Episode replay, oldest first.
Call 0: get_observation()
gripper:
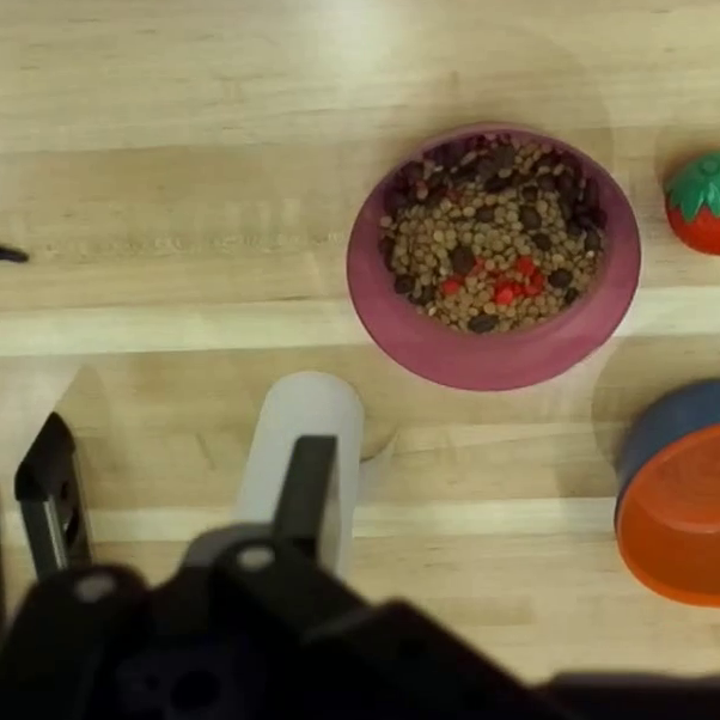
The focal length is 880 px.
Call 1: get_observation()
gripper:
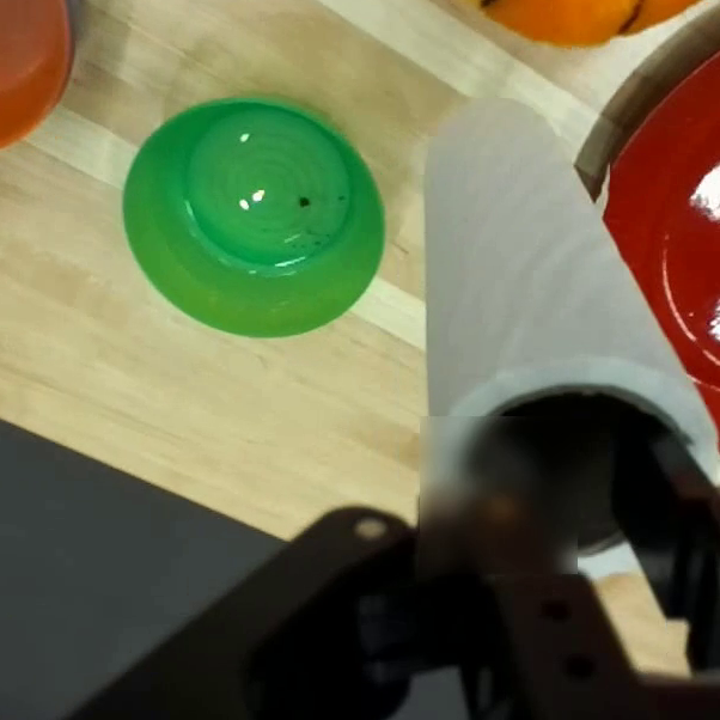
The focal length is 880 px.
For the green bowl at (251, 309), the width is 11.8 cm.
